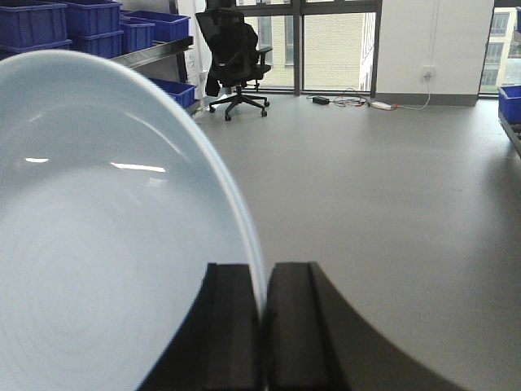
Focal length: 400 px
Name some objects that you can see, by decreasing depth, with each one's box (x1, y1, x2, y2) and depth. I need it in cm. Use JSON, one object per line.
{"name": "blue plastic bin", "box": [124, 11, 190, 42], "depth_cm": 306.5}
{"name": "blue plastic bin", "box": [120, 20, 155, 53], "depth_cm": 264.0}
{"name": "blue plastic bin", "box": [71, 30, 123, 59], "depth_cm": 234.8}
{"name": "blue plastic bin", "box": [58, 0, 121, 37], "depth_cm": 214.0}
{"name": "blue plastic bin", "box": [0, 0, 68, 50], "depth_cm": 175.3}

